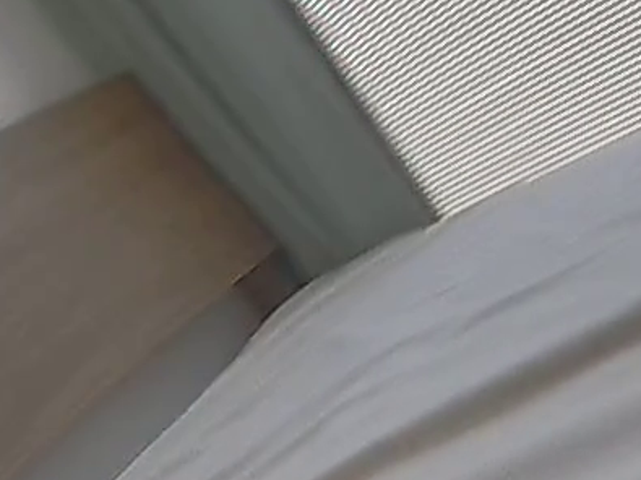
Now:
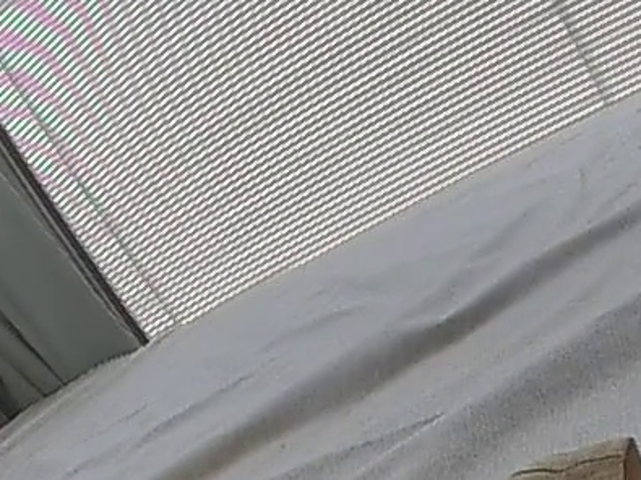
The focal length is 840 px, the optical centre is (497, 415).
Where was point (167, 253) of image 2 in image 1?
[444, 124]
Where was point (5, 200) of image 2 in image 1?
[296, 68]
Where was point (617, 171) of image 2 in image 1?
out of view
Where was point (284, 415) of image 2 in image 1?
out of view
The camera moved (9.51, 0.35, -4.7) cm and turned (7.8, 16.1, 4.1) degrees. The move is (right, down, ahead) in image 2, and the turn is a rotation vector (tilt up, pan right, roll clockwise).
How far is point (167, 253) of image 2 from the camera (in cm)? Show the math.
Same point in image 1: (444, 124)
Lens distortion: too large to triangulate
Estimated depth ≈ 128.5 cm
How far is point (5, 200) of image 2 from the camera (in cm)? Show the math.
Same point in image 1: (296, 68)
Lens distortion: too large to triangulate
Estimated depth ≈ 113.7 cm
